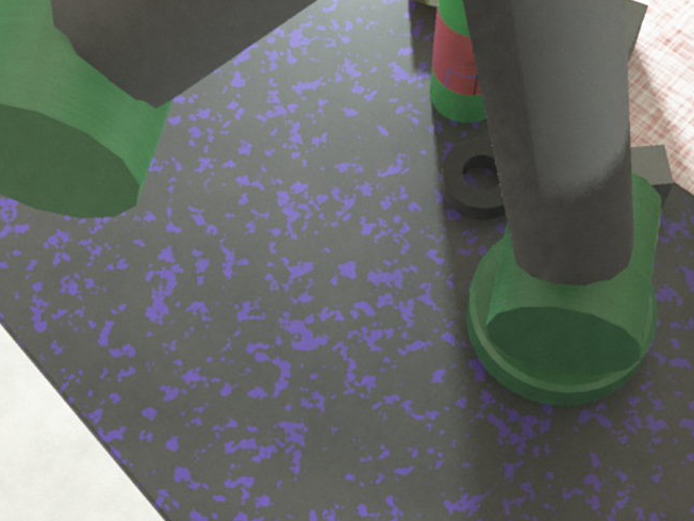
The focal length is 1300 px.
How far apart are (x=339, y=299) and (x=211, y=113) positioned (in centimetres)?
19.8

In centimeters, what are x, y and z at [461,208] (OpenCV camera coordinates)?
(8.9, -4.1, 101.2)

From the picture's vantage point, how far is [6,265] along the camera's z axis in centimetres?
100.2

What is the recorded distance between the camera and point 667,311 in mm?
982

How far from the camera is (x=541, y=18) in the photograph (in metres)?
0.606

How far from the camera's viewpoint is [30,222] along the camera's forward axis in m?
1.019

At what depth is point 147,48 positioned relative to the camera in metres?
0.599

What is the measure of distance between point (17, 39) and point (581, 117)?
0.288m

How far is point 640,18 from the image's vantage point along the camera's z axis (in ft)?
3.393

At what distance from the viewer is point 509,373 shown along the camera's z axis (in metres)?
0.928

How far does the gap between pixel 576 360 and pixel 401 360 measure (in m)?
0.137

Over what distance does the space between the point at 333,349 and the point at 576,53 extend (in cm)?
39.6

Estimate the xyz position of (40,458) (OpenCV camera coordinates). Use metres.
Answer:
(-0.446, 0.289, 1.895)

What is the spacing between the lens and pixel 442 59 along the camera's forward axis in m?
1.001

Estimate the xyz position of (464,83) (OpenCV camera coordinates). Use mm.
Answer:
(92, -138, 1009)

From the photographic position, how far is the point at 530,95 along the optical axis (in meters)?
0.660
